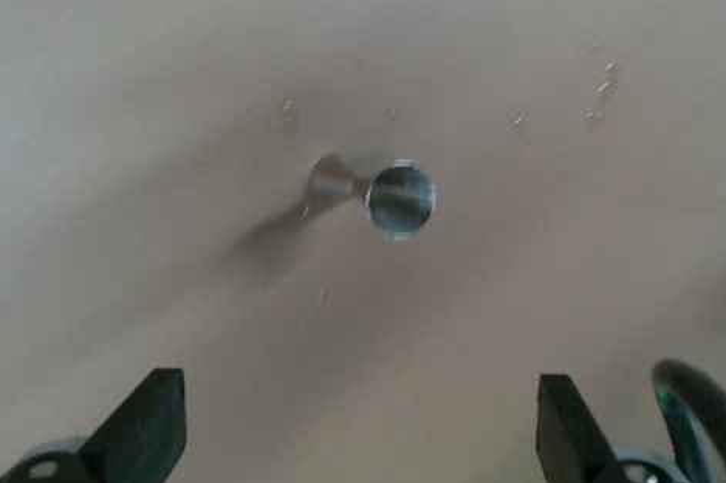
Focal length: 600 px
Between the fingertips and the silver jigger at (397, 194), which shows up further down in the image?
the fingertips

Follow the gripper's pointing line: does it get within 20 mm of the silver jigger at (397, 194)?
no

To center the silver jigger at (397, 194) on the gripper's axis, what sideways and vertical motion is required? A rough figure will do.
1 cm right; 3 cm up

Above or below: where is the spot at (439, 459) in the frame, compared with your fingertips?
below

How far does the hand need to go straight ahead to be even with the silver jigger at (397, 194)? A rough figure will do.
23 cm

